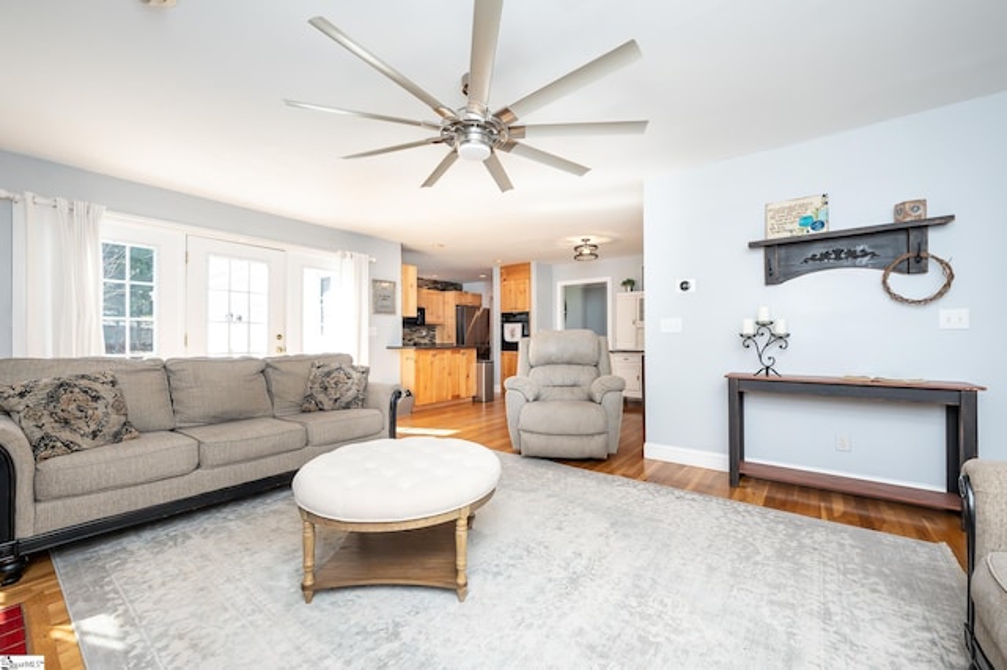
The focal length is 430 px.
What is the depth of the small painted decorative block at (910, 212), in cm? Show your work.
Opposite edges: (893, 212), (927, 208)
Actual span ≈ 21.3 cm
Apparent span = √((927 − 893)² + (212 − 208)²) = 34 px
Depth = focal length × actual span ÷ apparent span = 430 × 21.3 ÷ 34 = 269.4 cm
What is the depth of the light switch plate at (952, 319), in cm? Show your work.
Opposite edges: (938, 319), (970, 319)
Actual span ≈ 18.7 cm
Apparent span = 970 − 938 = 32 px
Depth = focal length × actual span ÷ apparent span = 430 × 18.7 ÷ 32 = 251.3 cm
